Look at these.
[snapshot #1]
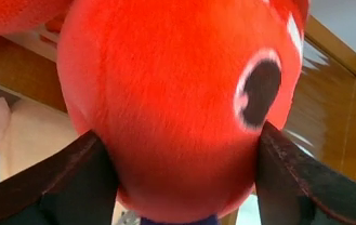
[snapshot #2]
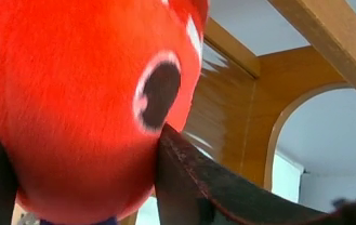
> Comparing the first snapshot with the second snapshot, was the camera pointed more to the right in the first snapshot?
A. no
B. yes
A.
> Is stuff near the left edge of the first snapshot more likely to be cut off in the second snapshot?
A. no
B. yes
B.
